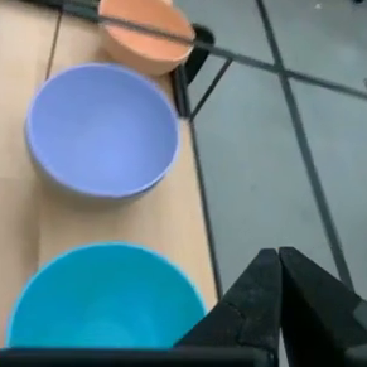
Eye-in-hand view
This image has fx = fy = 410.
| spatial distance the surface at [260, 45] to the surface at [345, 120] | 0.67m |
| farther from lens, the surface at [54, 171] or the surface at [345, 120] | The surface at [345, 120] |
| Euclidean the surface at [54, 171]–the surface at [353, 114] | 2.41m |
| distance camera to the surface at [353, 114] | 2.45m |
| extra camera distance the surface at [338, 148] compared to the surface at [350, 240] | 0.33m |
| the surface at [275, 18] distance from the surface at [338, 148] | 1.02m |
| distance camera to the surface at [275, 18] | 2.65m |
